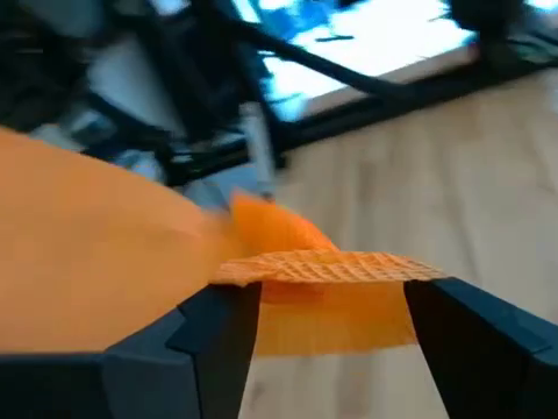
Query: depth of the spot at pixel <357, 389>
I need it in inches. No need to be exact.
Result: Its depth is about 12 in.
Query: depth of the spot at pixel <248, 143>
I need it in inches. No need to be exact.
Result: Its depth is about 29 in.
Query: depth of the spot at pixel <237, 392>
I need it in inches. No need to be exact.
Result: Its depth is about 3 in.
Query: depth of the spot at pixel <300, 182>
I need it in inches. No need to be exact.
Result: Its depth is about 23 in.
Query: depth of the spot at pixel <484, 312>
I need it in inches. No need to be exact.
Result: Its depth is about 3 in.
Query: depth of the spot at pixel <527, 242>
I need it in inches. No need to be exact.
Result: Its depth is about 13 in.
